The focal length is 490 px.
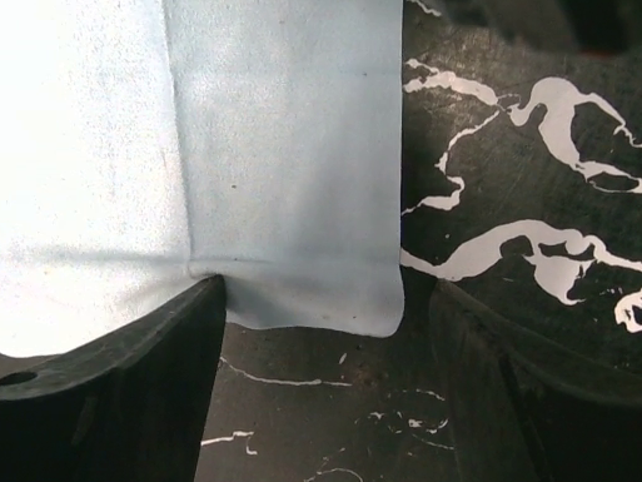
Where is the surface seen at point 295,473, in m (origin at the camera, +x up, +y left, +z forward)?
(-0.084, 0.009, 0.179)

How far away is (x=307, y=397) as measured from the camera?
166mm

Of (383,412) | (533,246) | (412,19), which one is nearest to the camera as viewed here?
(412,19)

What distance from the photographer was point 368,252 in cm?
14.7

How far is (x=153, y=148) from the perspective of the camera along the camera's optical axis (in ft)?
0.44

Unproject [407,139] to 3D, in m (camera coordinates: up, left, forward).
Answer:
(0.028, -0.024, 0.134)

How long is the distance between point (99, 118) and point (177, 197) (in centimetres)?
2.9

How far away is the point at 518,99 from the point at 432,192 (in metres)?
0.03

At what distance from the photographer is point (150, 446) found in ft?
0.30

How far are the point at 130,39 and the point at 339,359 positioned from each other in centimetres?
11.2

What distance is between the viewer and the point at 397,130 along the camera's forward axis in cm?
13.3

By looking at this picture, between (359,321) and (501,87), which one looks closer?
(501,87)

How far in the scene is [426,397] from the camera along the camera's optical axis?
0.17 meters

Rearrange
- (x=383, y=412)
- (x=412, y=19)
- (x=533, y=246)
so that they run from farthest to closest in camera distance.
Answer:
(x=383, y=412)
(x=533, y=246)
(x=412, y=19)

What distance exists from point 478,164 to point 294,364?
8.5 cm

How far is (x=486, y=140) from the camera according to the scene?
13.4cm

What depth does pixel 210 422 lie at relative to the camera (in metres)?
0.17

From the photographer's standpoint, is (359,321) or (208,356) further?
(359,321)

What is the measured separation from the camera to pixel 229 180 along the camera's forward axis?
13.9 centimetres

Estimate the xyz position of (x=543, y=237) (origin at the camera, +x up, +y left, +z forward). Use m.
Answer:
(0.001, -0.066, 0.145)

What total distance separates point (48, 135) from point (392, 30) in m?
0.10

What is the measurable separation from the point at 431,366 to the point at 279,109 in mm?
95

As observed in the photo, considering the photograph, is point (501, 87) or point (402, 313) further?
point (402, 313)
